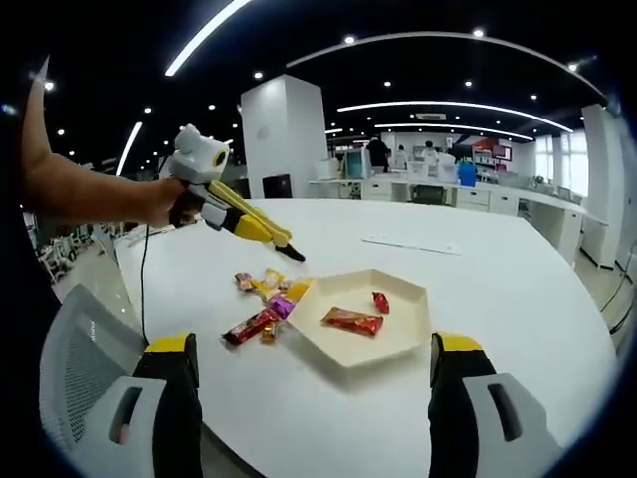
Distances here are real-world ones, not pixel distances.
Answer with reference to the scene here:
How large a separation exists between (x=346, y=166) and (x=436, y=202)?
1.57 m

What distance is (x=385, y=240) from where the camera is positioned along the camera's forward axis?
23.58 inches

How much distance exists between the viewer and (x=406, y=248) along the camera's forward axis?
0.54m

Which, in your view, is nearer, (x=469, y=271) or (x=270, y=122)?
(x=469, y=271)

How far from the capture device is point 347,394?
0.617ft

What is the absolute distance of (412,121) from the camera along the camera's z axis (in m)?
5.00

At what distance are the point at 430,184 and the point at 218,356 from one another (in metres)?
2.45

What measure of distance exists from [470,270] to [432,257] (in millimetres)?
108

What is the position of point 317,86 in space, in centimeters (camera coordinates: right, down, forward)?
(3.7, -281.1, 298.4)

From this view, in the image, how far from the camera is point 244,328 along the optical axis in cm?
29.2

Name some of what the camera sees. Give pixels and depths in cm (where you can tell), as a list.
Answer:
- round white table [518, 289]
- hexagonal cream tray [390, 344]: 24.5 cm

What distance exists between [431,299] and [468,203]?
2132 mm

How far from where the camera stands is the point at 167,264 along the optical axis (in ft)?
1.89

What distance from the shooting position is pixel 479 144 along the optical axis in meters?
4.62

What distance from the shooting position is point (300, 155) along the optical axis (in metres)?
2.98

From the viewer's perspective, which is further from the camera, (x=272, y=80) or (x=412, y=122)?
(x=412, y=122)

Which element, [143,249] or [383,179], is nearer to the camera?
[143,249]

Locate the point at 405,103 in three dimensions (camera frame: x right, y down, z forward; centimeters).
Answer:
(217.3, -337.5, 387.1)
